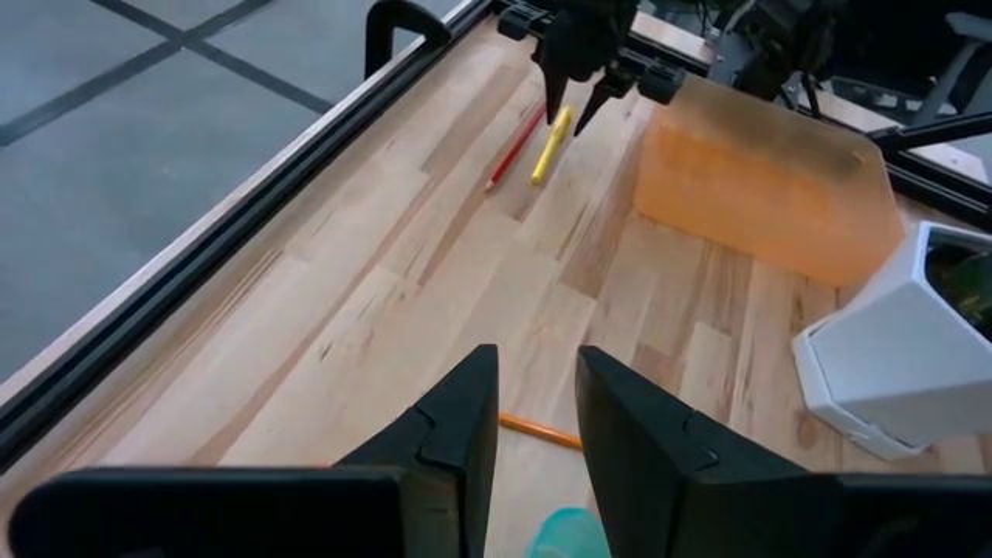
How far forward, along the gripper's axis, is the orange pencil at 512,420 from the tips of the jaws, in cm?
20.8 centimeters
